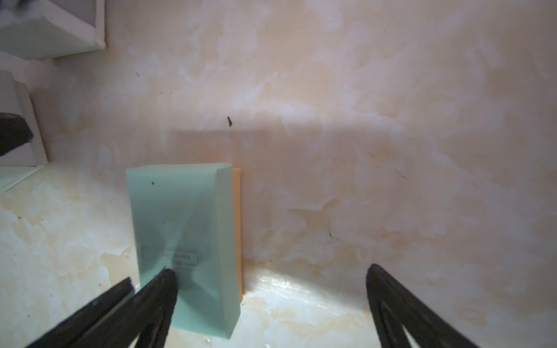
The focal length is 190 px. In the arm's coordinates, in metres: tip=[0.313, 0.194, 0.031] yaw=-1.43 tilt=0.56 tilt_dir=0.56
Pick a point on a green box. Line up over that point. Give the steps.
Green box: at (177, 217)
Spot straight below the gripper: (281, 259)
Error right in the image ≈ -0.040 m
Error up in the image ≈ 0.029 m
Image right, in the arm's axes = (cos(yaw), sin(yaw)) = (cos(-1.43), sin(-1.43)) = (0.140, -0.990)
Image up, in the arm's axes = (-sin(yaw), cos(yaw)) = (0.990, 0.140)
Move = error right * image right + error up * image up = -0.040 * (0.140, -0.990) + 0.029 * (0.990, 0.140) = (0.023, 0.044) m
Target = tip + move = (0.313, 0.194) + (0.023, 0.044) = (0.336, 0.238) m
Length of the move = sqrt(0.023^2 + 0.044^2) = 0.050 m
Lined up before moving (within 0.02 m)? 0.050 >= 0.02, so no
